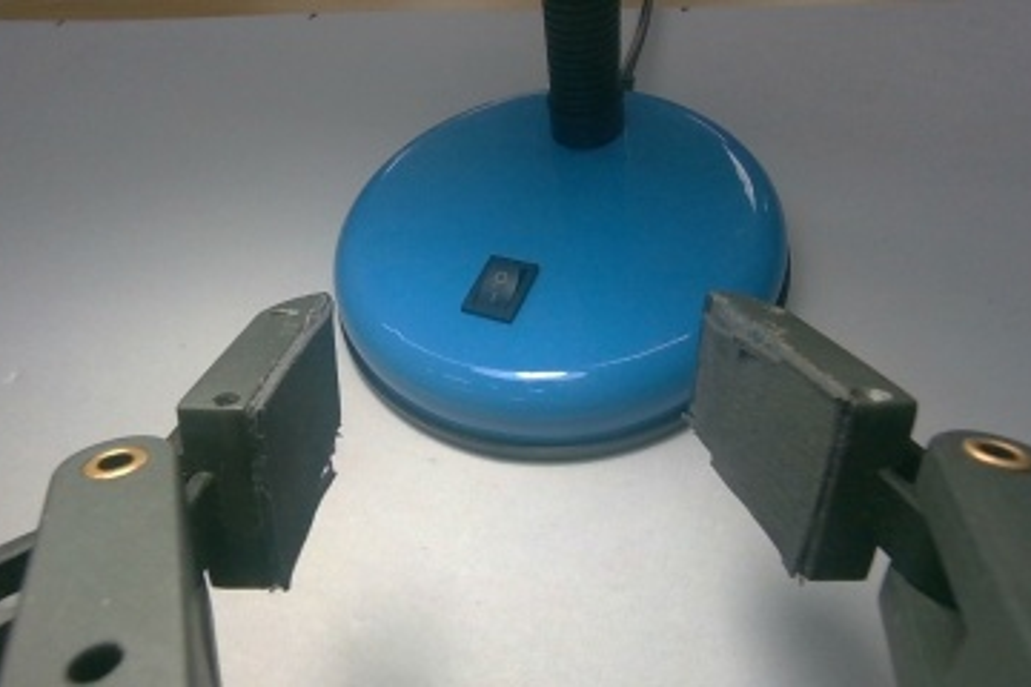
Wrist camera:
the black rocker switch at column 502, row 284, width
0.014 metres
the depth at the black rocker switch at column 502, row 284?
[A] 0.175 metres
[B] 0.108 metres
A
